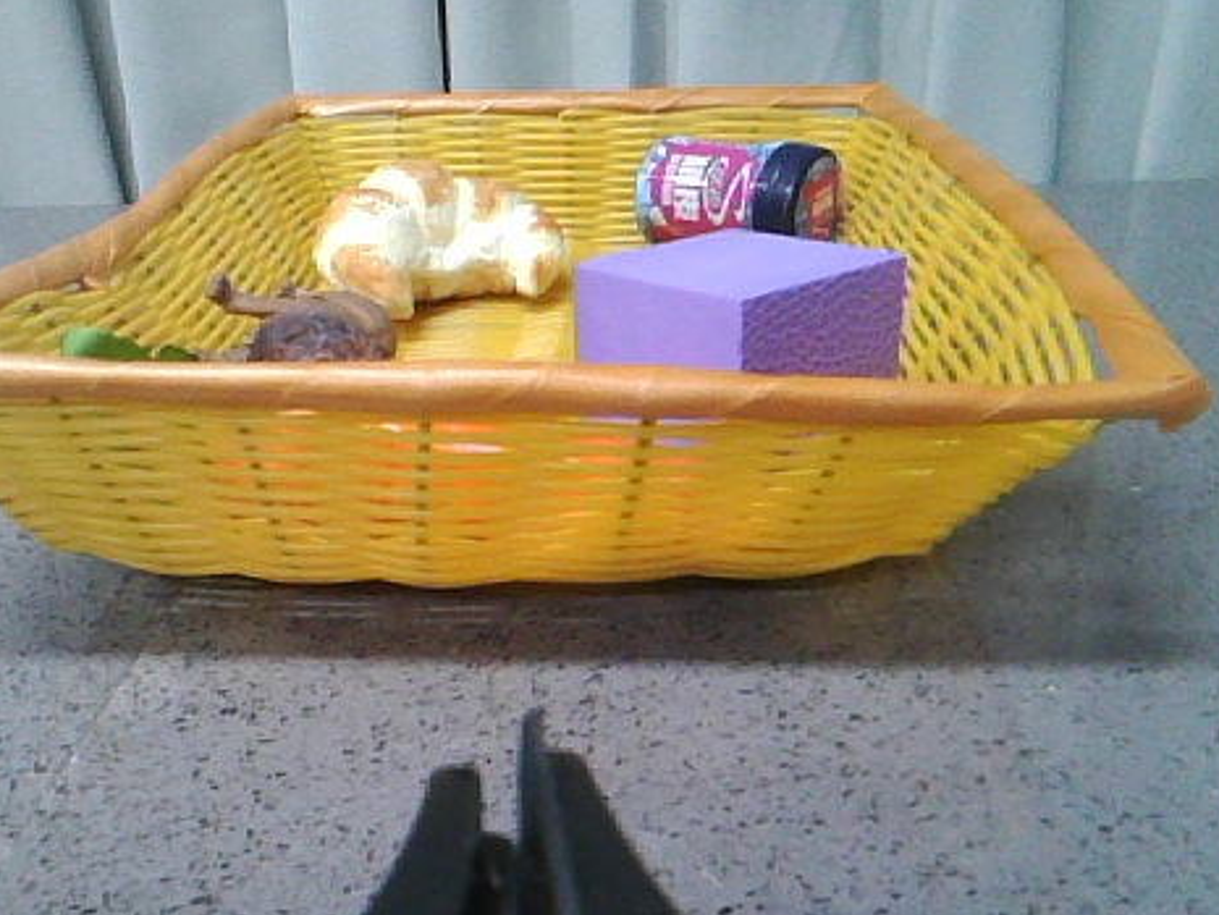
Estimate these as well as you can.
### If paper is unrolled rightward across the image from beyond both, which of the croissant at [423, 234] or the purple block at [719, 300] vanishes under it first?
the croissant

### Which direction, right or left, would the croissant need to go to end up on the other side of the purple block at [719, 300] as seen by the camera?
right

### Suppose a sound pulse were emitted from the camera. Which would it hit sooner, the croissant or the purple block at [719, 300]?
the purple block

